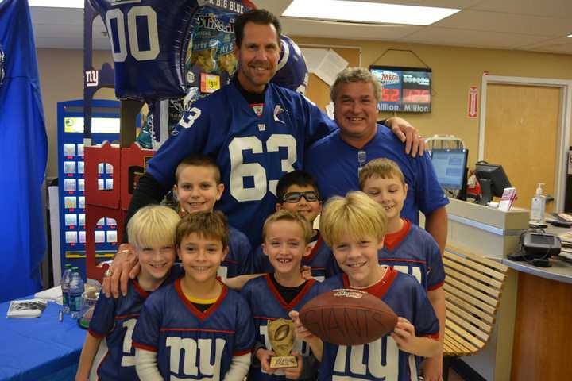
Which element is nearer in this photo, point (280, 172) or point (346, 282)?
point (346, 282)

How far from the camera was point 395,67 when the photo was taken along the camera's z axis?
5805 mm

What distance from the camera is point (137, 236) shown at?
4.92 feet

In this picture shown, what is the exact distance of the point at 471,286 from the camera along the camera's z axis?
270 cm

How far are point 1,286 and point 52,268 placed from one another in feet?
5.93

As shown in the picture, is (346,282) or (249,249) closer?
(346,282)

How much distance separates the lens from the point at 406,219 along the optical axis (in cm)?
169

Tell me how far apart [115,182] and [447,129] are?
472 cm

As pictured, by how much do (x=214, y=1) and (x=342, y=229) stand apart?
1448mm

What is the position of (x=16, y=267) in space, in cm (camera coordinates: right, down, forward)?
(-195, 55, 330)

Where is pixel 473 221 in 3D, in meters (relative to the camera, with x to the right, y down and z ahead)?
(1.22, 0.20, 2.98)

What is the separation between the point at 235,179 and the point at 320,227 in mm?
492

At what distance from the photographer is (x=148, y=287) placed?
1.54 meters

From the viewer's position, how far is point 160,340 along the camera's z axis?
1.41m

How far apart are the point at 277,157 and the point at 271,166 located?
45 millimetres

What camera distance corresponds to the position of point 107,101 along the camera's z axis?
462cm

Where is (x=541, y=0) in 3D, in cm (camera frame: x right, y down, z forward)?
(224, -167, 402)

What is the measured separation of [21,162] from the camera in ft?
10.7

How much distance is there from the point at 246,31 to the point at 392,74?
4.41m

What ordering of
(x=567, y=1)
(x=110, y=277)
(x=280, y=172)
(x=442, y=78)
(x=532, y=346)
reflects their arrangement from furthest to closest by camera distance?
1. (x=442, y=78)
2. (x=567, y=1)
3. (x=532, y=346)
4. (x=280, y=172)
5. (x=110, y=277)

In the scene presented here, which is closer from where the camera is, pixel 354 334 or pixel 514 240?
pixel 354 334

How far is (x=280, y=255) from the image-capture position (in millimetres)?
1429

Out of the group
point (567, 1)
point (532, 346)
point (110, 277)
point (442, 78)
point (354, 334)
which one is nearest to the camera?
point (354, 334)
